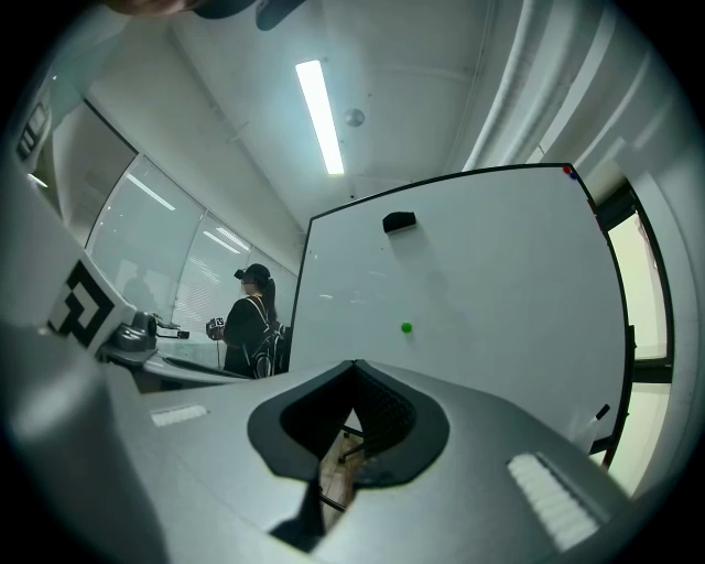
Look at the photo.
1. What's the camera's distance to the point at (279, 140)? Give it in meters. No need to be exact.
1.9
2. camera to the magnet located at (408, 328) distance pls
Give it in meters. No need to be exact.
0.5
3. Which would the camera see as farther away: the point at (365, 241) or the point at (224, 163)?
point at (224, 163)
